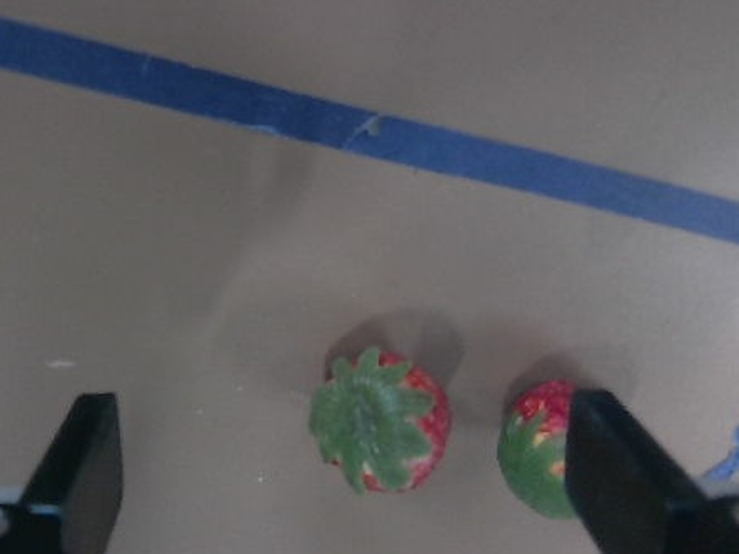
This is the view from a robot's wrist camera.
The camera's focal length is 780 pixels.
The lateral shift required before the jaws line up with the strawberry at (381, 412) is 0.9cm right.
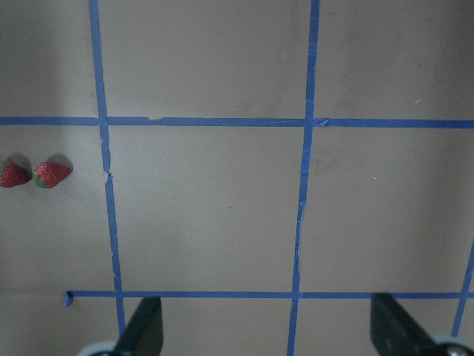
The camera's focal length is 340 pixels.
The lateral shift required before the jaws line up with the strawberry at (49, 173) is 23.2cm left.
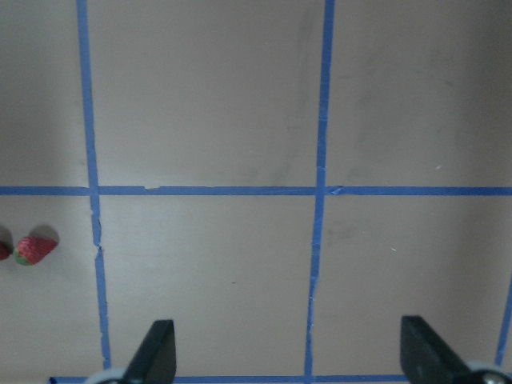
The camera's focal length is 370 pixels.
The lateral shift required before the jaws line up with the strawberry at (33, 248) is 24.7cm left.
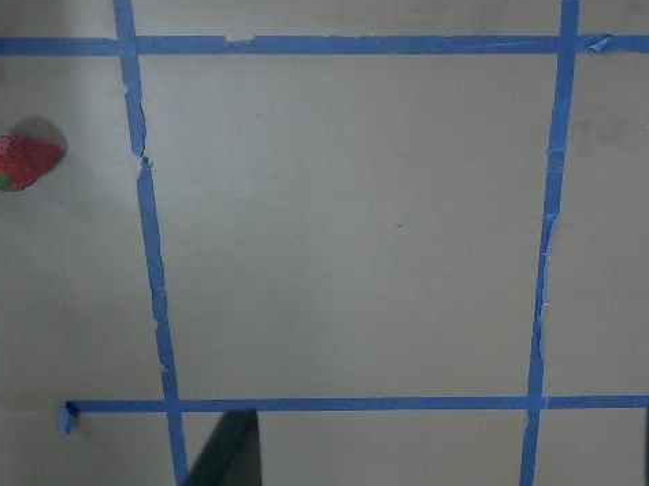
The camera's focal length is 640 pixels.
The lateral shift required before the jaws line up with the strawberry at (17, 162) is 22.2cm left.
